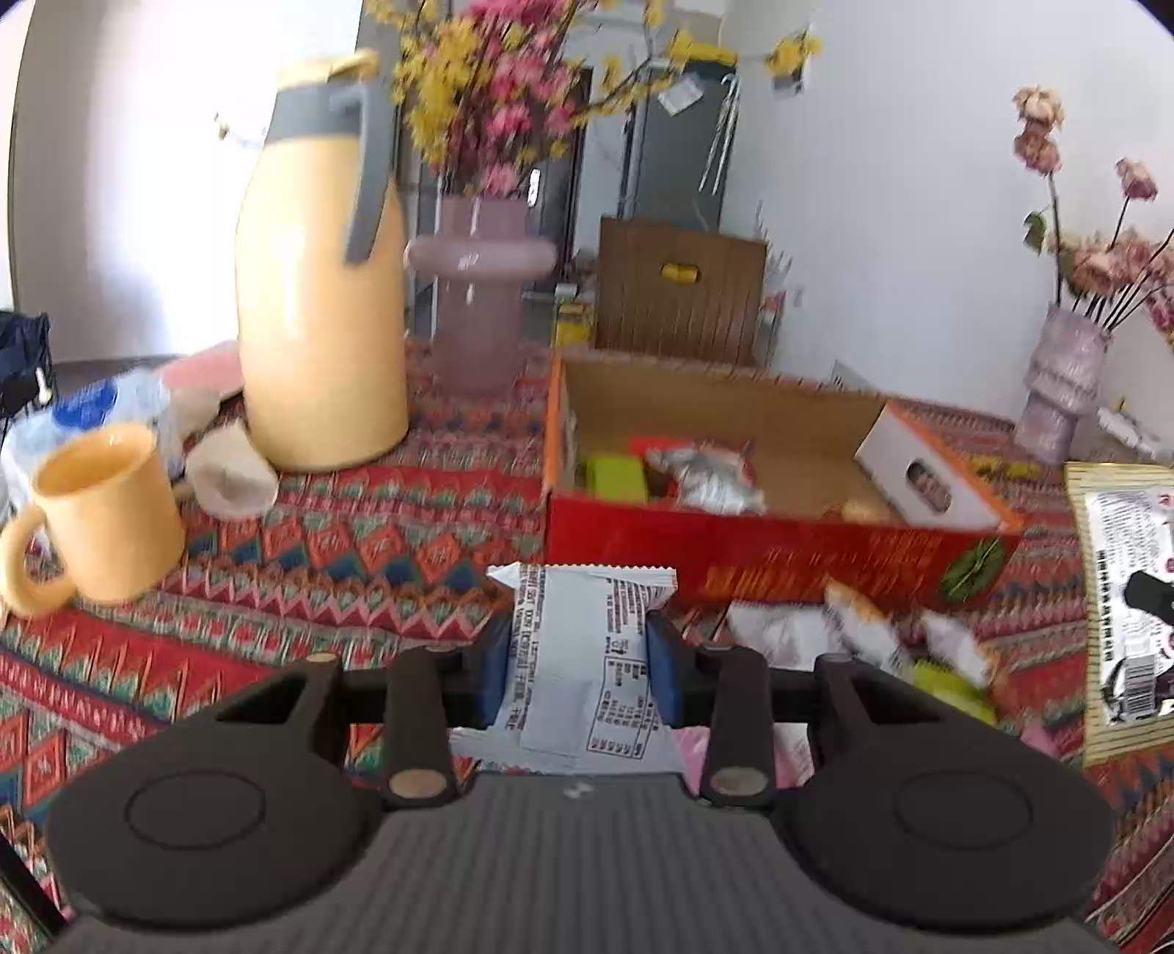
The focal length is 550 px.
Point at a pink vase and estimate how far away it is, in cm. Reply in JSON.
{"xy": [481, 294], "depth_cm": 48.6}
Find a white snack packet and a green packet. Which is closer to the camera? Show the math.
White snack packet: at (588, 654), depth ≈ 12.8 cm
Green packet: at (615, 478), depth ≈ 38.8 cm
Compare the depths: 12.8 < 38.8
Closer to the camera: white snack packet
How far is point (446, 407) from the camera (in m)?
0.507
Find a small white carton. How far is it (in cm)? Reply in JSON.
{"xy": [932, 478], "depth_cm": 39.1}
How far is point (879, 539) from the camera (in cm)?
27.5
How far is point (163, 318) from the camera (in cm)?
235.5
